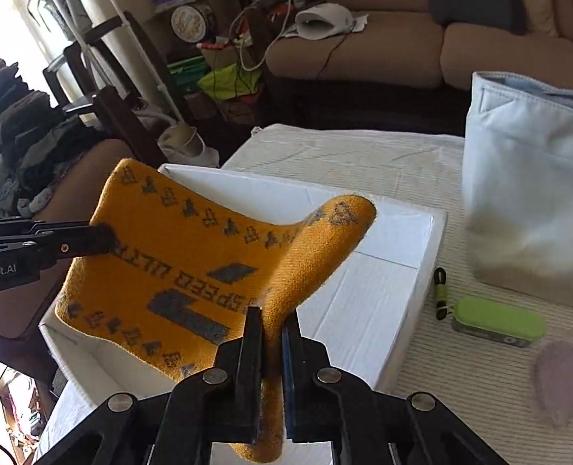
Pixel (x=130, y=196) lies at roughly 7.5 inches from the camera.
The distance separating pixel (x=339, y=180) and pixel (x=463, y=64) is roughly 25.1 inches.
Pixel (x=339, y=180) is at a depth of 18.2 inches.
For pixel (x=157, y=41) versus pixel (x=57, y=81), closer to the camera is pixel (x=57, y=81).
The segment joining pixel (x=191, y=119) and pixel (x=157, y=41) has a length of 25.5 inches.
